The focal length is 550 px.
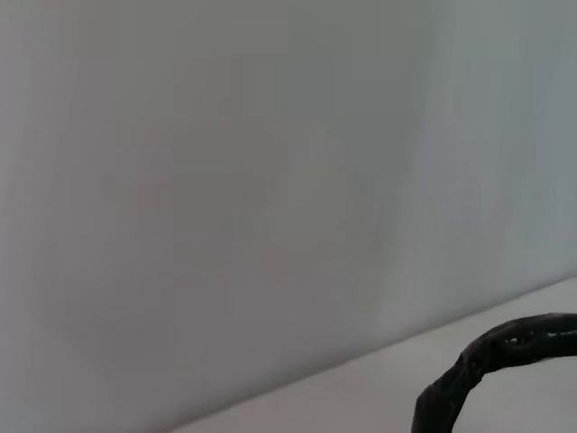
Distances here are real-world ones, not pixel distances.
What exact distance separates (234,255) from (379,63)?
15.5 cm

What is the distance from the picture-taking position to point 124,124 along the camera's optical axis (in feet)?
0.871

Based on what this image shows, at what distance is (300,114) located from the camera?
33.2 cm

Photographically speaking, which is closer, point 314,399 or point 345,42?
point 345,42

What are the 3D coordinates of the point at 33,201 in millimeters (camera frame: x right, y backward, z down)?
(-113, -253, -8)

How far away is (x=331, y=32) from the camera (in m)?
0.321

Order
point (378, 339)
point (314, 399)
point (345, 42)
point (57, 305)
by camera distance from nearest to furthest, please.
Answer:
1. point (57, 305)
2. point (345, 42)
3. point (314, 399)
4. point (378, 339)

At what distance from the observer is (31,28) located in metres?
0.224

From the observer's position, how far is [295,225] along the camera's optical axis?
0.369 meters

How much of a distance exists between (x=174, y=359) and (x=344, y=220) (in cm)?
15.3

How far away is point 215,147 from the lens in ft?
0.996

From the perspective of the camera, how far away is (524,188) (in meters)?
0.555

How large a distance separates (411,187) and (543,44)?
0.171 meters

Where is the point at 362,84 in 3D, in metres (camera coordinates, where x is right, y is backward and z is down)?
(0.052, -0.355, -0.087)

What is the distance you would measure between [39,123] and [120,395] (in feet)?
0.571

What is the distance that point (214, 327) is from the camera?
0.360 m

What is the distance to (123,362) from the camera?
324mm

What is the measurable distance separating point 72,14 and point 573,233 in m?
0.637

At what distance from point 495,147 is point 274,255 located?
0.242m

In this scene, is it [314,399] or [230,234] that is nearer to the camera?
[230,234]

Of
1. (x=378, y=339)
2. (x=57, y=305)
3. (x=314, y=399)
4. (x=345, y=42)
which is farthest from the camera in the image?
(x=378, y=339)

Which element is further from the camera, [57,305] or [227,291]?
[227,291]

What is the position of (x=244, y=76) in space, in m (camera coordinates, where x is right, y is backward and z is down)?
(-0.020, -0.296, -0.077)
